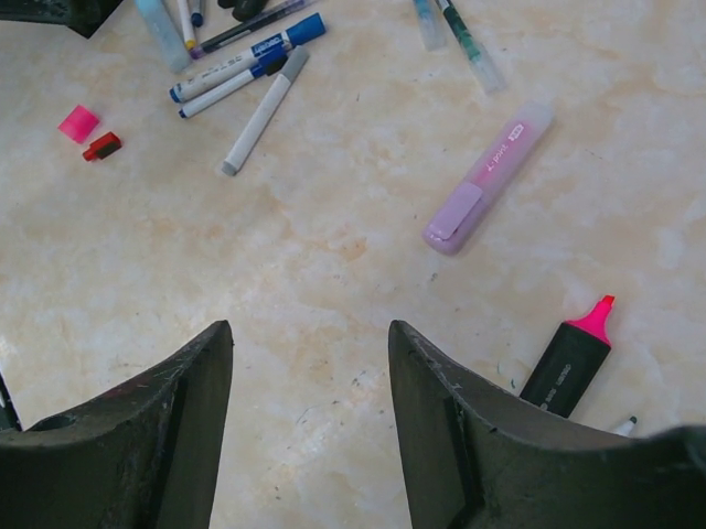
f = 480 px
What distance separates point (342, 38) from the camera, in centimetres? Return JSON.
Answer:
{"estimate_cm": 39.5}
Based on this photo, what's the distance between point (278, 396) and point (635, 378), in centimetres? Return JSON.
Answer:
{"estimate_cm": 20.8}
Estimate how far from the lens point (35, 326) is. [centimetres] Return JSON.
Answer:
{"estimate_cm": 37.1}
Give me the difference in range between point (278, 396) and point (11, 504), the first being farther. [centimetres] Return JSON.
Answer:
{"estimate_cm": 26.4}
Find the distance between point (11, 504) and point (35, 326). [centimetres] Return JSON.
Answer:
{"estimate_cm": 39.8}
